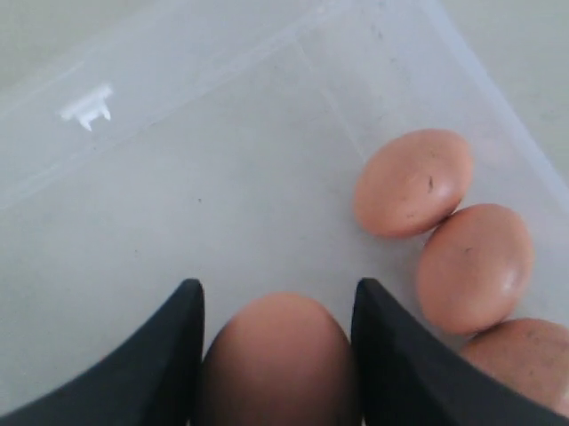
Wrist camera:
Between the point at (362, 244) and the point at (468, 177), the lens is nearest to the point at (468, 177).
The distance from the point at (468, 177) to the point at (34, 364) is 23.6 centimeters.
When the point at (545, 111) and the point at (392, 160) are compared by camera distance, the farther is the point at (545, 111).
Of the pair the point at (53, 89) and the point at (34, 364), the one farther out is the point at (53, 89).
